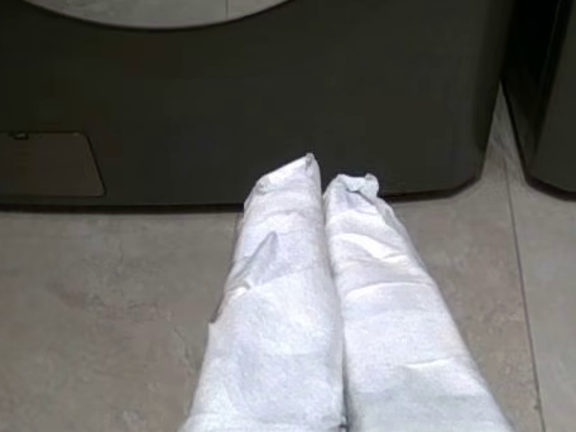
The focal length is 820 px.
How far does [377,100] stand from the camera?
36.23 inches

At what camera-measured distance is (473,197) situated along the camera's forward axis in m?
1.060

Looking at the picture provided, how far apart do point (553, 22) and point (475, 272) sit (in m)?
0.293

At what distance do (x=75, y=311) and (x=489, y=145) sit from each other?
0.585 metres

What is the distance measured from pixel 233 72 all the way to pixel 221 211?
0.779ft

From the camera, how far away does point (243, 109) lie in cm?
92.2

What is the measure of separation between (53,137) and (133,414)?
1.106ft

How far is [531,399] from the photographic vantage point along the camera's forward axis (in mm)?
877

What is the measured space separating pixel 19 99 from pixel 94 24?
0.151 m

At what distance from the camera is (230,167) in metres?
0.996

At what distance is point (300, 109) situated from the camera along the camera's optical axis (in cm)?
92.4

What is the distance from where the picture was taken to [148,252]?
102.9cm

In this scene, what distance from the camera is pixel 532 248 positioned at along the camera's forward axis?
39.59 inches

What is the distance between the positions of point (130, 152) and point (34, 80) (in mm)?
143

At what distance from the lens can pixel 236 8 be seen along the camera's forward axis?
0.790 meters

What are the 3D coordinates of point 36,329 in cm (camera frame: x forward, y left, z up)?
(96.3, 30.3, -13.5)

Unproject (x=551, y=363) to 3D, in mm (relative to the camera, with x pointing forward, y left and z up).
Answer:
(903, -282, -159)

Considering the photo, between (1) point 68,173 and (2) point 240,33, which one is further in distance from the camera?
(1) point 68,173

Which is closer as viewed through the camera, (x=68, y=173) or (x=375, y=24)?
(x=375, y=24)

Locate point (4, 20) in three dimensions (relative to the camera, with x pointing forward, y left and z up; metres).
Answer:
(0.836, 0.294, 0.201)
